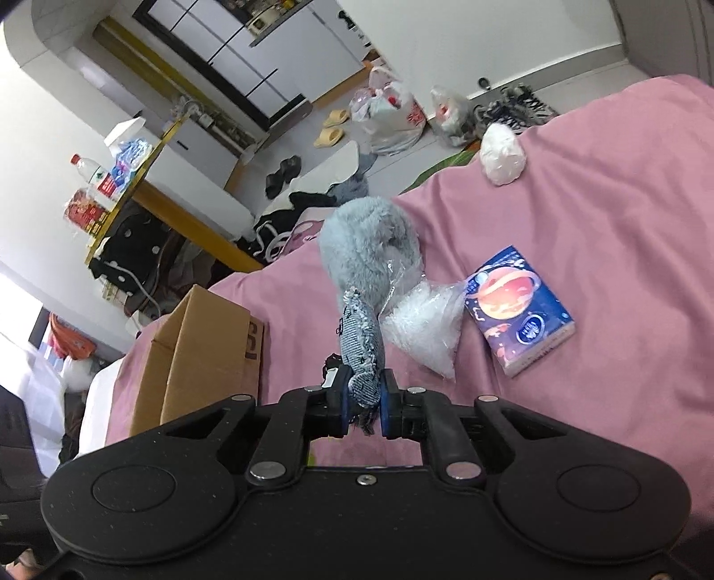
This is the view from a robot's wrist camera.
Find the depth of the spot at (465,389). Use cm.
20.5cm
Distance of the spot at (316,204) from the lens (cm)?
131.1cm
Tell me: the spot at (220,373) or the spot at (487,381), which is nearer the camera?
the spot at (487,381)
